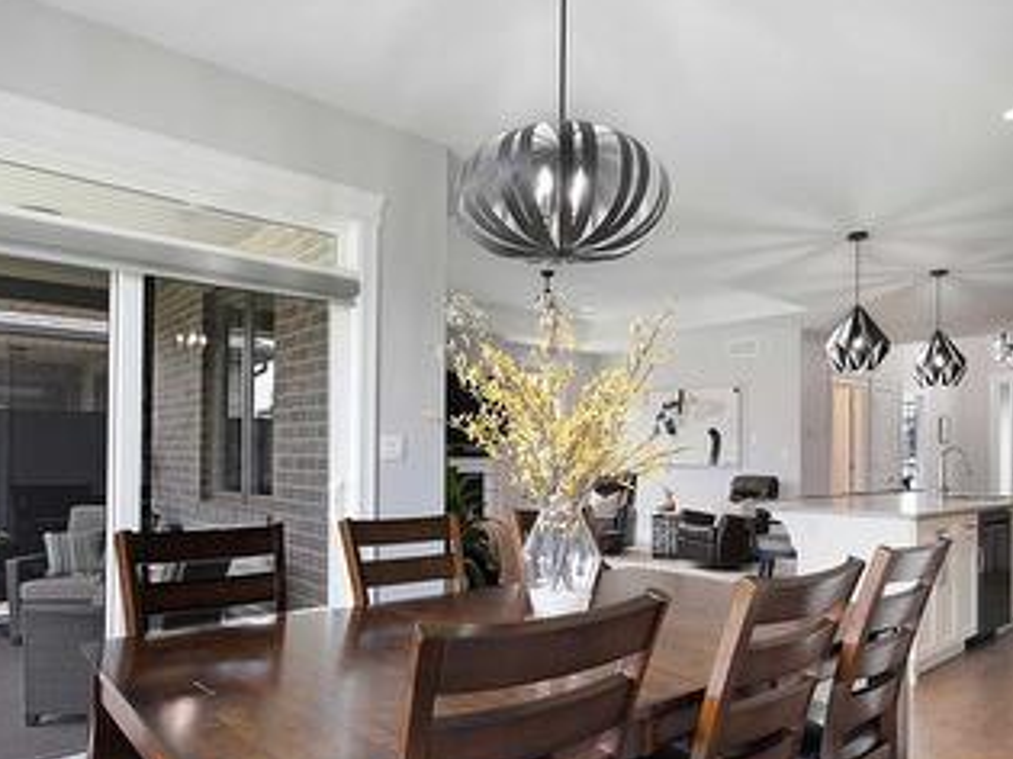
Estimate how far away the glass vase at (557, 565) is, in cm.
207.0
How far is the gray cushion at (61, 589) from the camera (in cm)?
283.4
